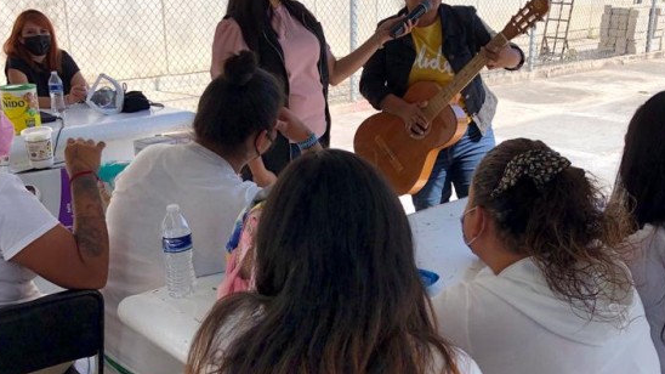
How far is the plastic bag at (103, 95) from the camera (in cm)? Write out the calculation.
Opposite edges: (90, 86), (123, 102)
Real size ≈ 18.4 cm
Apparent size = √((123 - 90)² + (102 - 86)²) = 37 px
Focal length ≈ 790 px
Depth = focal length · real size / apparent size = 790 · 18.4 / 37 = 392.9 cm
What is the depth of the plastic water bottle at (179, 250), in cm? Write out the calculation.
Opposite edges: (174, 203), (181, 297)
Real size ≈ 23.2 cm
Apparent size = √((181 - 174)² + (297 - 203)²) = 94 px
Depth = focal length · real size / apparent size = 790 · 23.2 / 94 = 195.0 cm
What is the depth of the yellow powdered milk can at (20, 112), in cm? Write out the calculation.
Opposite edges: (11, 84), (19, 135)
Real size ≈ 21.7 cm
Apparent size = √((19 - 11)² + (135 - 84)²) = 52 px
Depth = focal length · real size / apparent size = 790 · 21.7 / 52 = 329.7 cm
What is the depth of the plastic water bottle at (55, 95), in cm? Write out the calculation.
Opposite edges: (54, 70), (59, 115)
Real size ≈ 22.9 cm
Apparent size = √((59 - 54)² + (115 - 70)²) = 45 px
Depth = focal length · real size / apparent size = 790 · 22.9 / 45 = 402.0 cm
